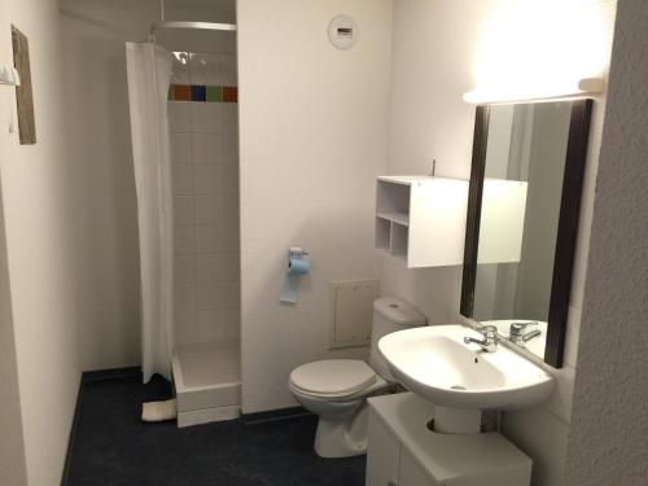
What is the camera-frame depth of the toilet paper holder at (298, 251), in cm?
296.9
